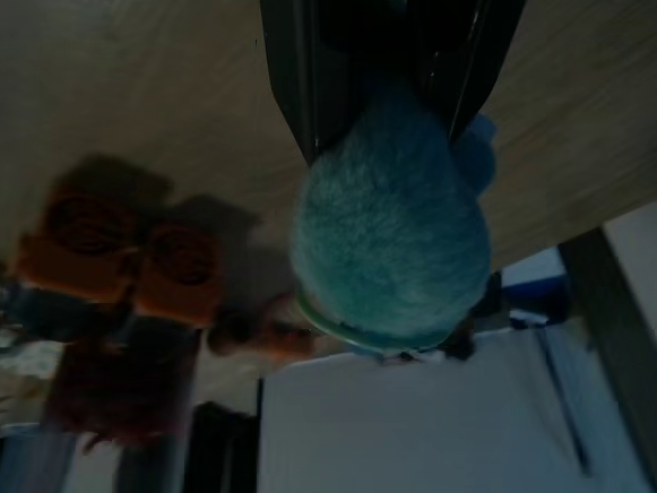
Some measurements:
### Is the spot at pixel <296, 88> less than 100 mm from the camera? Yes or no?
Yes

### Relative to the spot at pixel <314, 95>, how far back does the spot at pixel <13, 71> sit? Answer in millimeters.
Around 197 mm

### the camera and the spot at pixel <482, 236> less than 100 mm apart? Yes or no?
Yes

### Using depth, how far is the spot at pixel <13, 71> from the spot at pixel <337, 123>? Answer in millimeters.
Around 285 mm

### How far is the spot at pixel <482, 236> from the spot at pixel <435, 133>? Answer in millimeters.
Around 22 mm

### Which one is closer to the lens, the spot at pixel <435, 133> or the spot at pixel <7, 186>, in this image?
The spot at pixel <435, 133>

